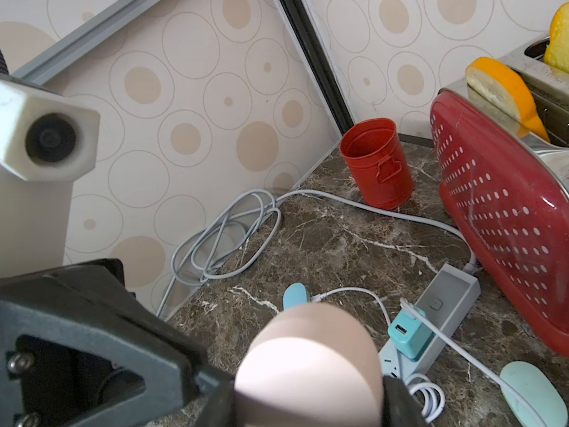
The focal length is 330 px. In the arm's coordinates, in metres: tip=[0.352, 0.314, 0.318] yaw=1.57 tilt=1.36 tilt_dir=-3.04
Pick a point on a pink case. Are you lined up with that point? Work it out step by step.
Pink case: pixel (308, 397)
Going straight down, the gripper lands at: (311, 398)
Offset right in the image ≈ 0.006 m
Offset up in the image ≈ -0.005 m
Image right, in the arm's axes = (cos(yaw), sin(yaw)) = (cos(1.57), sin(1.57)) = (0.001, 1.000)
Image up, in the arm's axes = (-sin(yaw), cos(yaw)) = (-1.000, 0.001)
Move = offset right * image right + offset up * image up = 0.006 * (0.001, 1.000) + (-0.005) * (-1.000, 0.001) = (0.005, 0.006) m
Target = tip + move = (0.352, 0.314) + (0.005, 0.006) = (0.357, 0.320) m
Distance to move = sqrt(0.005^2 + 0.006^2) = 0.008 m
Lined up (within 0.02 m)? 0.008 < 0.02, so yes
